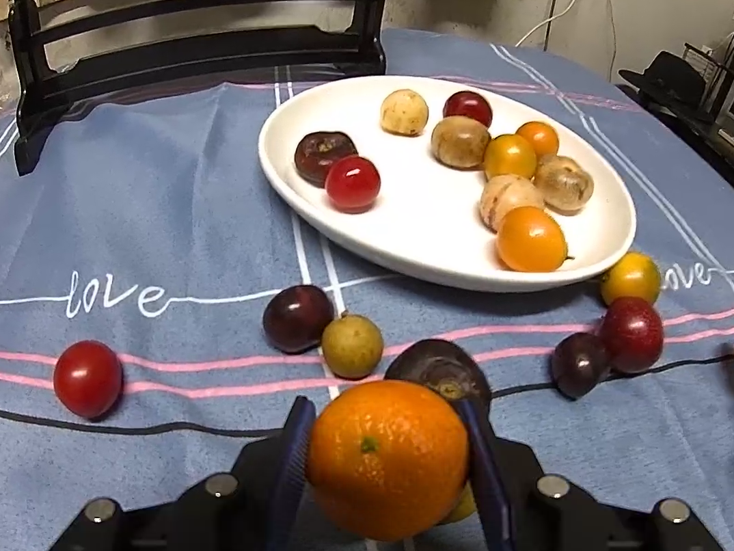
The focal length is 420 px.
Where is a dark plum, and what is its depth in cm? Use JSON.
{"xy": [298, 317], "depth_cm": 17.1}
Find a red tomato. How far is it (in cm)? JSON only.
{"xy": [87, 378], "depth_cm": 13.2}
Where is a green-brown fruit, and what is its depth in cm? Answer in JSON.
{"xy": [352, 344], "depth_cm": 16.5}
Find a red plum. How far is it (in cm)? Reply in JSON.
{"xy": [631, 333], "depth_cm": 17.9}
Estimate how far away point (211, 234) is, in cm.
21.6
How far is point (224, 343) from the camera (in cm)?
17.9
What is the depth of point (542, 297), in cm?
22.3
